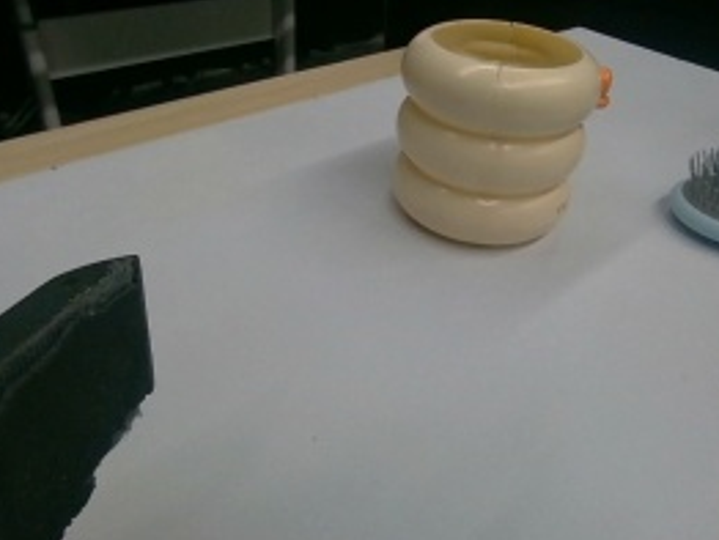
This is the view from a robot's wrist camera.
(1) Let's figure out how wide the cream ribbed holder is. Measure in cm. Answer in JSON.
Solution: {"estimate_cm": 10}
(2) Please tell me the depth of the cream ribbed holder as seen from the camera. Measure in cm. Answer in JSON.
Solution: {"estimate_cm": 27}
